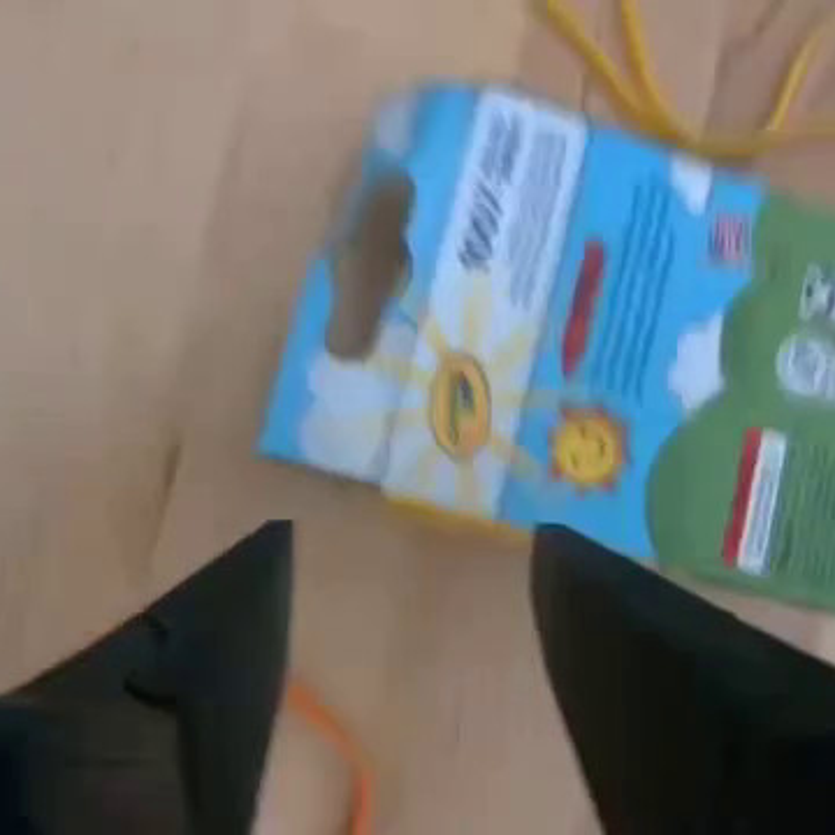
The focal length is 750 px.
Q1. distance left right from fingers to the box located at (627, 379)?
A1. right 36 millimeters

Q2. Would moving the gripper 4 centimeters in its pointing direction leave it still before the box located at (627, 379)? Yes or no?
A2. no

